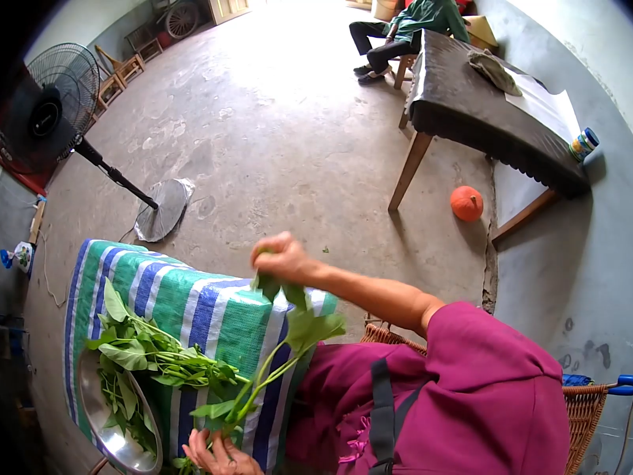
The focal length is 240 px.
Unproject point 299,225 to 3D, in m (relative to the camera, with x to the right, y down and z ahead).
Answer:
(-0.078, -0.054, 1.126)

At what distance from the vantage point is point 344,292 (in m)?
0.347

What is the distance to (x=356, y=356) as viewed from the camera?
0.448 m

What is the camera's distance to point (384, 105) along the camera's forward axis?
1407mm

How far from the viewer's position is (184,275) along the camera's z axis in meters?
0.482

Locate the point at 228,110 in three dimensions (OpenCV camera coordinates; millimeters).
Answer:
(-646, -907, 1476)

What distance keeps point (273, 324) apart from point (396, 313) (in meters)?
0.229

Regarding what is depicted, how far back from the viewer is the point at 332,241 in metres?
1.098

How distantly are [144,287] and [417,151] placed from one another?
0.856 m

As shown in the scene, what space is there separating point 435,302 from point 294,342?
0.230 metres

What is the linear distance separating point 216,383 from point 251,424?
124 mm

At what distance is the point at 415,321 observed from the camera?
1.090ft

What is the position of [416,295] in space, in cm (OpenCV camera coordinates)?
(15.3, 9.0, 34.5)

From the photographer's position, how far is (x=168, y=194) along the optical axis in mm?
1227

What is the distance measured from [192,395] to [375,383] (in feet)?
1.241

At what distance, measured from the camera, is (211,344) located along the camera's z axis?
41.9 centimetres

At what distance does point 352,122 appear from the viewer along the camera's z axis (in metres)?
1.353

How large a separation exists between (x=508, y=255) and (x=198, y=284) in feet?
4.051
